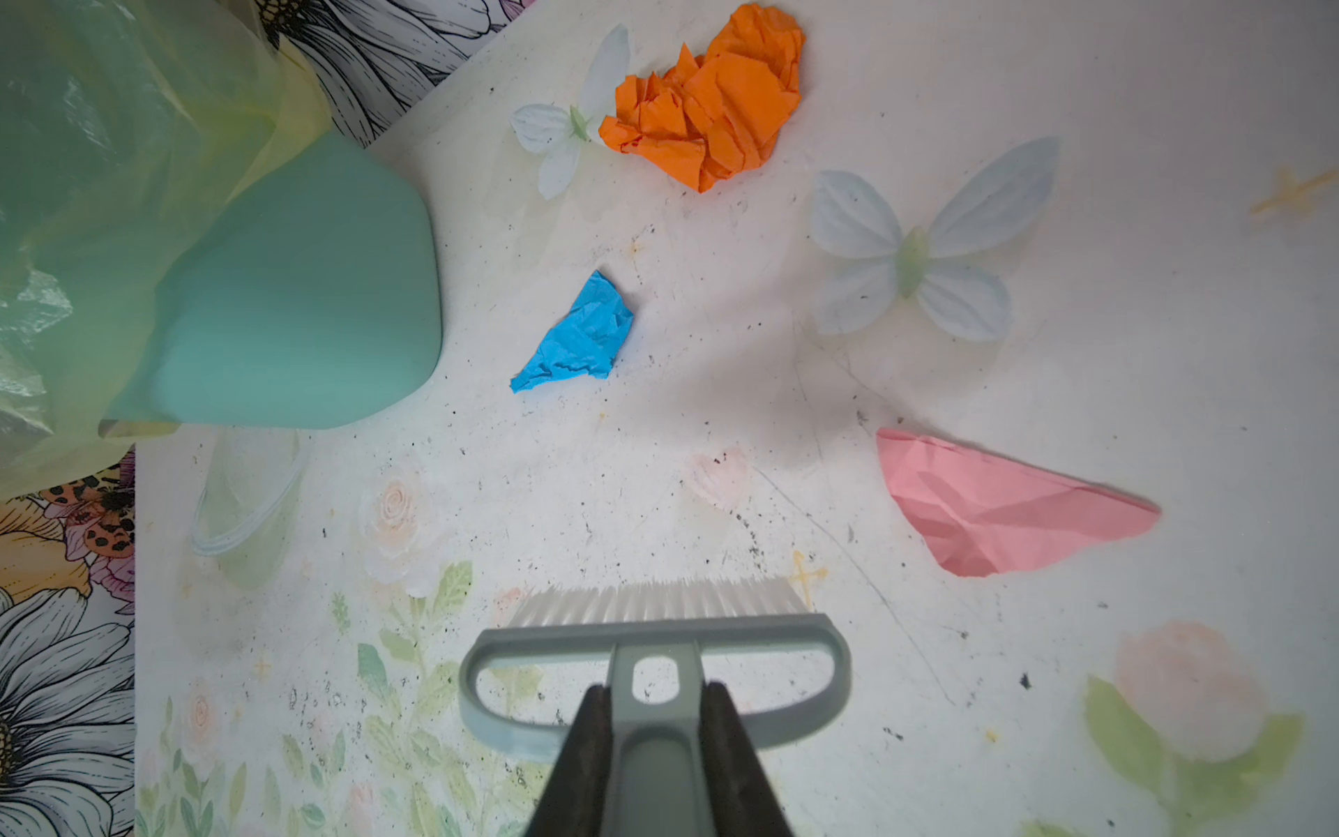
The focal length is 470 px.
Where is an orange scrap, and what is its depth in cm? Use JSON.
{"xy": [699, 117], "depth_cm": 27.1}
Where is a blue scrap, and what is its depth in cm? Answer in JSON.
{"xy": [579, 347], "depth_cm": 30.6}
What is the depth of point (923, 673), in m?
0.214
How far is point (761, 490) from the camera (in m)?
0.253
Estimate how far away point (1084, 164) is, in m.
0.201
